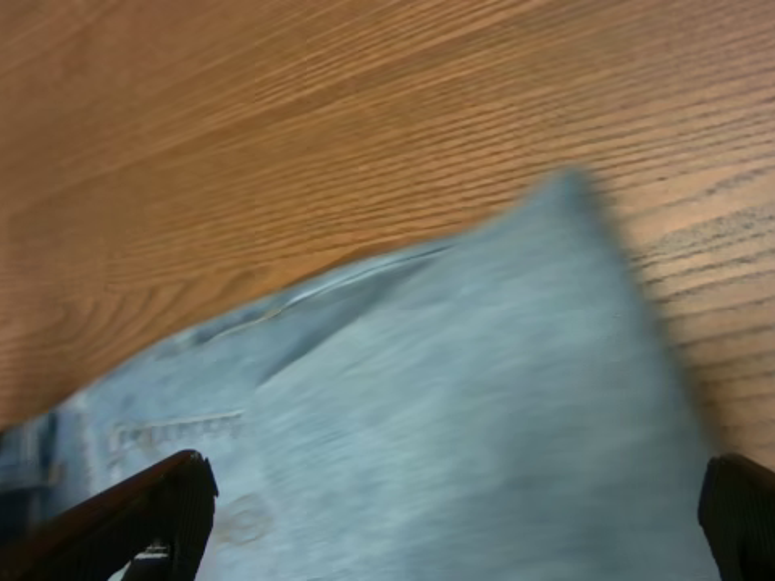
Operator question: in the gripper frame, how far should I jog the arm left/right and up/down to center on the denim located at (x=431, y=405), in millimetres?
left by 13 and down by 80

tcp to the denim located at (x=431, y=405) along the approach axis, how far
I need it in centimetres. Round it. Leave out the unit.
13

